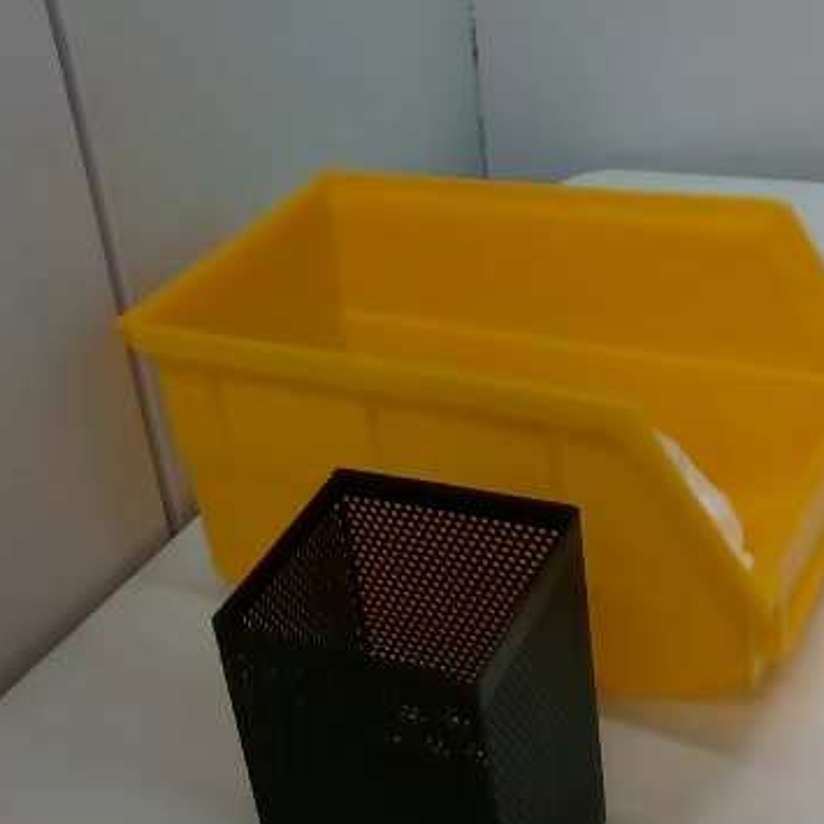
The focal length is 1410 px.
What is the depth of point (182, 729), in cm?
47.8
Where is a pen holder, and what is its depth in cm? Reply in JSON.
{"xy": [425, 723], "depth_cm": 32.6}
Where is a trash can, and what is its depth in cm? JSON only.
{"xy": [504, 418], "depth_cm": 41.3}
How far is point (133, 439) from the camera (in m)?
0.559
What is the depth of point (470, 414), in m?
0.420
